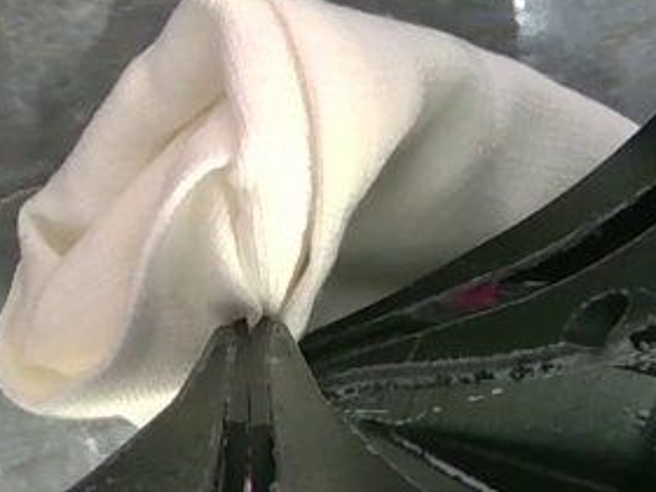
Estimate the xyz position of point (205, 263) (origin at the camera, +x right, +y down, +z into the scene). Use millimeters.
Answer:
(-19, 3, 140)

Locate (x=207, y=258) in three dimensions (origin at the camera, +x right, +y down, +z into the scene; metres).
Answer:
(-0.019, 0.002, 0.139)

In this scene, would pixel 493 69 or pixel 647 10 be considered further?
pixel 647 10

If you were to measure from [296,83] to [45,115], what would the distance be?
1.67 inches

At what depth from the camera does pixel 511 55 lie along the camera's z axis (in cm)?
18.0

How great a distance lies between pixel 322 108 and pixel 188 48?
0.073 ft

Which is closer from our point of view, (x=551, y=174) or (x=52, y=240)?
(x=52, y=240)

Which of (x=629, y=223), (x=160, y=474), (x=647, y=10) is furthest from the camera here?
(x=647, y=10)

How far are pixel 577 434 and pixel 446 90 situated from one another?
60 millimetres

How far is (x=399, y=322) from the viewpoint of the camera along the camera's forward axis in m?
0.146

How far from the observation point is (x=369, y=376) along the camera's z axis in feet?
0.464

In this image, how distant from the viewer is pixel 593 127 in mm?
173

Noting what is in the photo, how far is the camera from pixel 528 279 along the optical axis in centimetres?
13.6

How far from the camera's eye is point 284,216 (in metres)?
0.137

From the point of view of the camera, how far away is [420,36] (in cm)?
15.4

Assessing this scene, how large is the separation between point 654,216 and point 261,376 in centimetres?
5.6

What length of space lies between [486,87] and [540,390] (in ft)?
0.182

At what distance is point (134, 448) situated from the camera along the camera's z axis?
0.311ft

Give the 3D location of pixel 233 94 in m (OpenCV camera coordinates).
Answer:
(-0.014, -0.022, 0.134)

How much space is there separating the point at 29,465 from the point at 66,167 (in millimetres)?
60

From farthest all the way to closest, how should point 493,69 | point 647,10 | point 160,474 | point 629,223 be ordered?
point 647,10 > point 493,69 > point 629,223 > point 160,474

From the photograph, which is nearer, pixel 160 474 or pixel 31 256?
pixel 160 474

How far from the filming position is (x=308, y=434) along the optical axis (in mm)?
100
